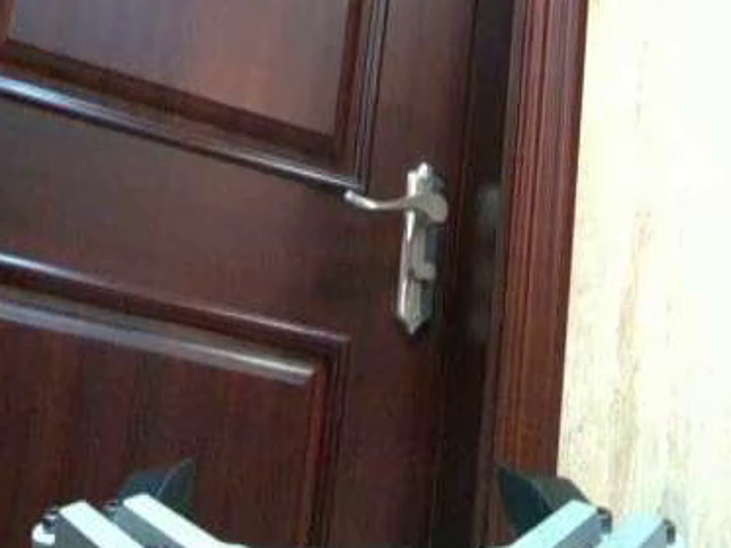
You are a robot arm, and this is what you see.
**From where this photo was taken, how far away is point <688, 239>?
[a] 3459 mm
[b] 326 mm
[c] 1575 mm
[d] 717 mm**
d

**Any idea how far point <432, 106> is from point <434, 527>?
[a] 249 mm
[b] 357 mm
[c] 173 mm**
b

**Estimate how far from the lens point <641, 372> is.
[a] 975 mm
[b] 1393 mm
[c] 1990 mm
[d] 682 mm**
d

